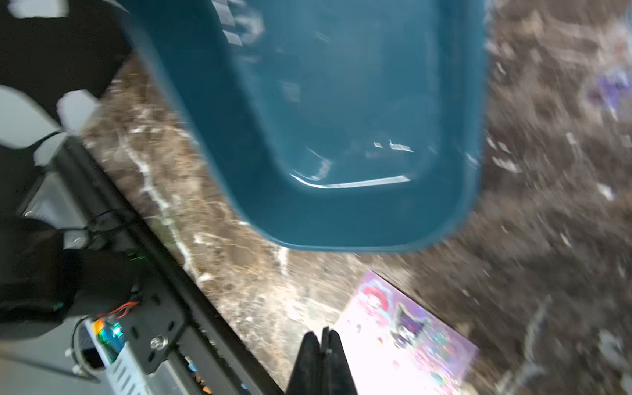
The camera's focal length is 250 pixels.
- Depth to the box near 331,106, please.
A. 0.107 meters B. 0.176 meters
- B
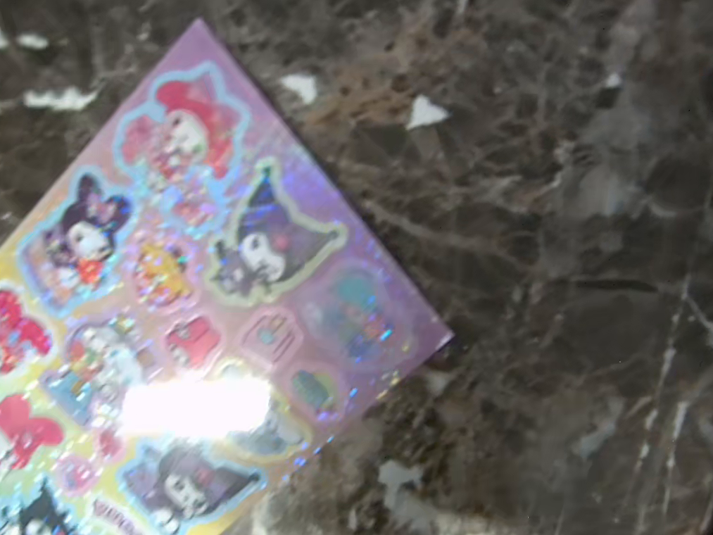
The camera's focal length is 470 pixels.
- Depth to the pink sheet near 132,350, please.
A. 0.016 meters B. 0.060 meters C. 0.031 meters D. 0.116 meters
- D
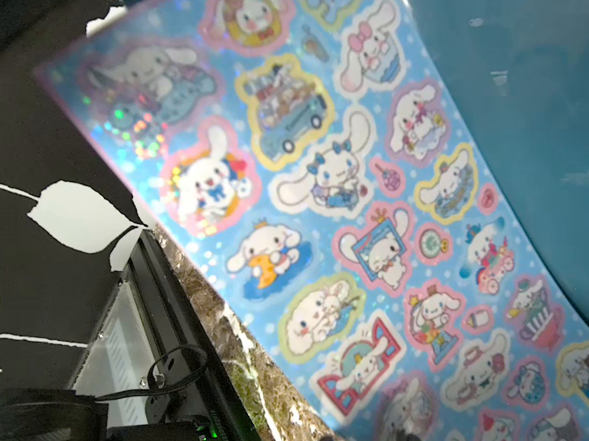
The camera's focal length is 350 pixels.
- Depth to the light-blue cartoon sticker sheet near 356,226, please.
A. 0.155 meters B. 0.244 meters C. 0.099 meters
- C
